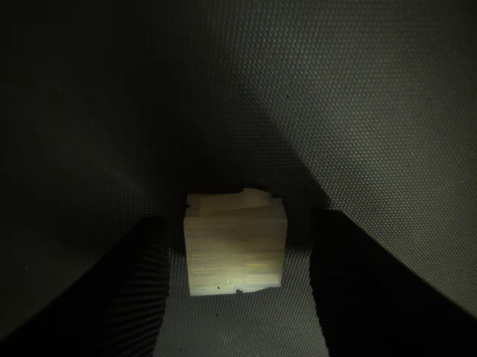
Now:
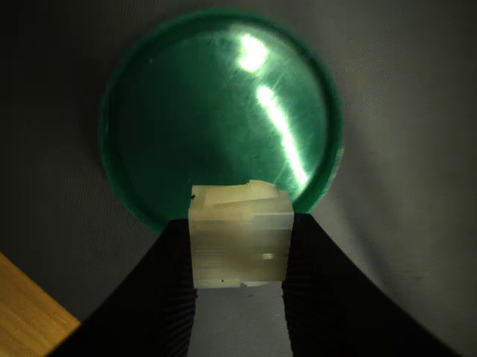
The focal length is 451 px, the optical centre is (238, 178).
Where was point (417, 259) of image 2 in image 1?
out of view
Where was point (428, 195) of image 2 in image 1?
out of view
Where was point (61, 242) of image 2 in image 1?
out of view
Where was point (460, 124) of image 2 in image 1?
out of view
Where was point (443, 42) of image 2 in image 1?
out of view
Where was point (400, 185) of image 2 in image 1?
out of view
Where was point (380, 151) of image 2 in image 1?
out of view
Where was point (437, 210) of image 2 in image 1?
out of view
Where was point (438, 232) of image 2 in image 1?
out of view
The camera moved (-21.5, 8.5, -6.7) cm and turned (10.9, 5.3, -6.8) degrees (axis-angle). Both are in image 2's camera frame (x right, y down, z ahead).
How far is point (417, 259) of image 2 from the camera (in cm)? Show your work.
In image 1: out of view, so can't triangulate
Depth by eye ≈ 21.7 cm
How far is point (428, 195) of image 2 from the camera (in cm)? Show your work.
In image 1: out of view, so can't triangulate
Depth by eye ≈ 20.7 cm
